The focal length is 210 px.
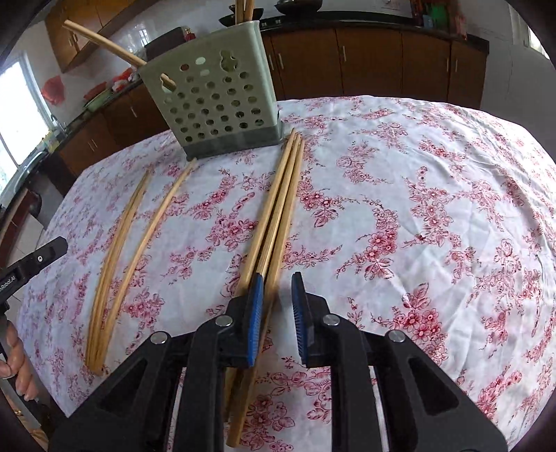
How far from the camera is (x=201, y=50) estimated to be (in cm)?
13.7

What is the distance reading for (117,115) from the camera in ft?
4.05

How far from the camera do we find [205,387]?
0.04 m

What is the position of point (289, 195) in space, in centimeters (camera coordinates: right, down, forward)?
(0.9, -2.4, 17.3)

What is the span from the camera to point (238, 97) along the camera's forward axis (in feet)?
0.61

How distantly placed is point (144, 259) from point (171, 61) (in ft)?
0.63

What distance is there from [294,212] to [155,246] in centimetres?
13.0

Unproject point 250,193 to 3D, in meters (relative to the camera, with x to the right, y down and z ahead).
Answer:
(-0.024, -0.029, 0.190)

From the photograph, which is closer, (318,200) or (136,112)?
(318,200)

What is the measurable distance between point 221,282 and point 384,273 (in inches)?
4.27

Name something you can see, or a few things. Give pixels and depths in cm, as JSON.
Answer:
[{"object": "pale green perforated utensil holder", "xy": [222, 104], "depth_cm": 19.2}, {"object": "floral tablecloth", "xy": [434, 209], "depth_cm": 13.9}]

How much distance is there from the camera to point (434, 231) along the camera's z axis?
0.13 metres

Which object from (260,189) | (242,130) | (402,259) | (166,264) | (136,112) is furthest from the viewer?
(136,112)

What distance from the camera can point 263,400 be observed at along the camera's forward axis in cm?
9.1

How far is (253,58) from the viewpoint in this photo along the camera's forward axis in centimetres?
15.0

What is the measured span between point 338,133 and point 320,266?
0.16 metres

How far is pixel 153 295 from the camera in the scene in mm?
146

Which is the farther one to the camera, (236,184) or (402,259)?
(236,184)
